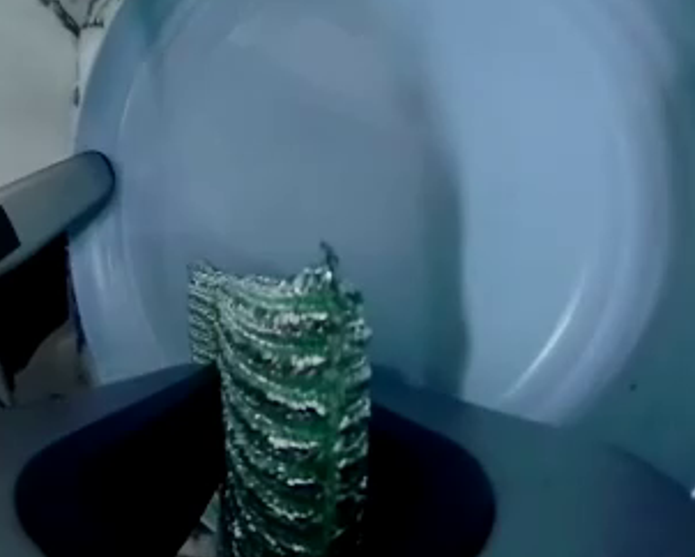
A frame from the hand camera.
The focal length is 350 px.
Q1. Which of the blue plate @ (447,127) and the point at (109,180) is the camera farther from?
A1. The more distant is the point at (109,180).

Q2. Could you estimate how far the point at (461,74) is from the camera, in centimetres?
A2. Its depth is about 8.7 centimetres.

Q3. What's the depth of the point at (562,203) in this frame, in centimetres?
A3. 8.6 centimetres from the camera.

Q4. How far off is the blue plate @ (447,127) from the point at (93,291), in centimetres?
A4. About 17.5 centimetres apart.

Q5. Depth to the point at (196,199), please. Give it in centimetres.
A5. Somewhere near 13.7 centimetres.

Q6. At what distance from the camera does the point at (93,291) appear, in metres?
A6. Maybe 0.148 metres.

